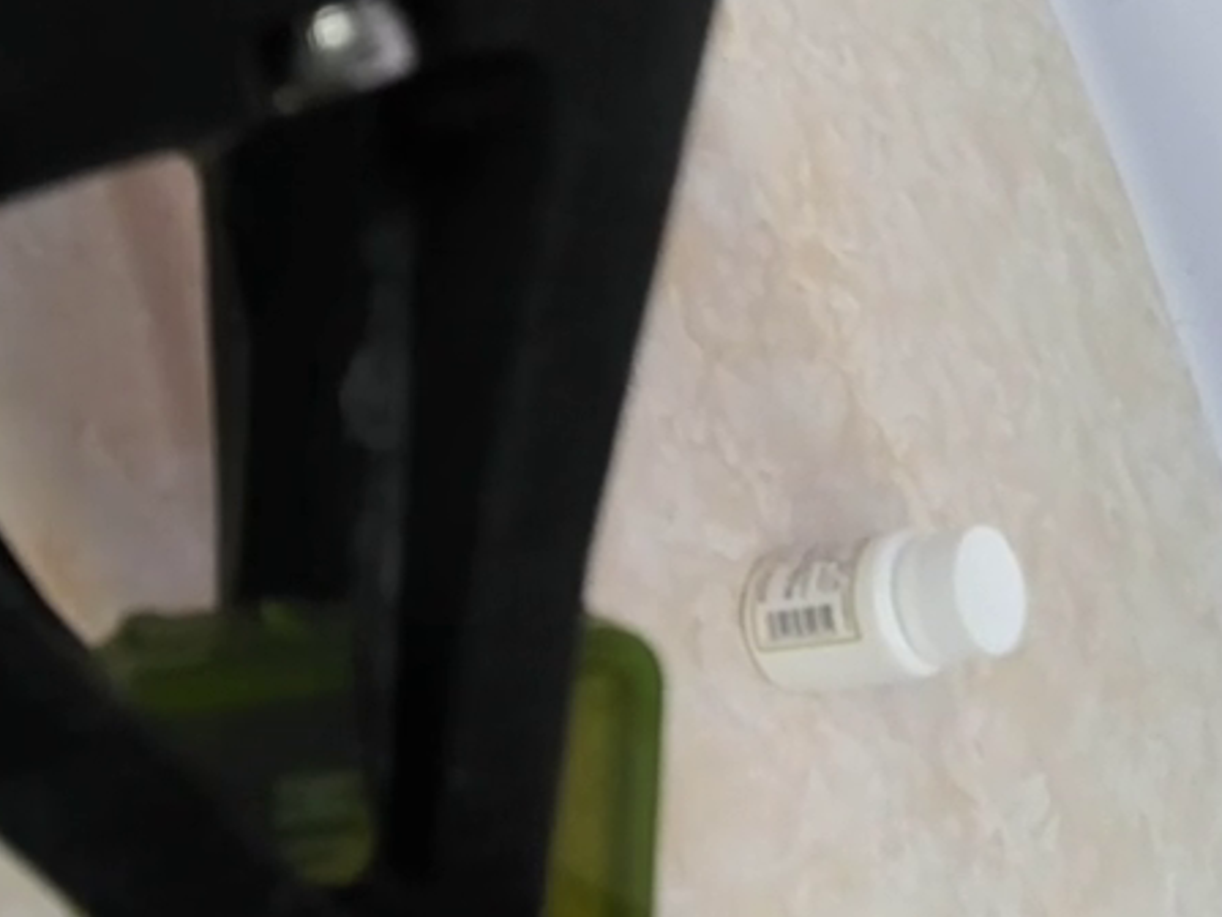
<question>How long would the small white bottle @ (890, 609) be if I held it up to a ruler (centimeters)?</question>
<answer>6.5cm or so.</answer>
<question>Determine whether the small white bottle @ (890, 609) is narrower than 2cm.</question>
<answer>no</answer>
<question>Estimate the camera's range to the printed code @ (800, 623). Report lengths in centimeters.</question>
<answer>30.5cm.</answer>
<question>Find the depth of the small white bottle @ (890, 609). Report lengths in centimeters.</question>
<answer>It's about 28.8cm away.</answer>
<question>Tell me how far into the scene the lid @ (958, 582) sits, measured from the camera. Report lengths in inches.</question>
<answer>Looks like 11.0in.</answer>
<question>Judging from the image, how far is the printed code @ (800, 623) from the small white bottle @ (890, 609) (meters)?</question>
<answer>Around 0.024m.</answer>
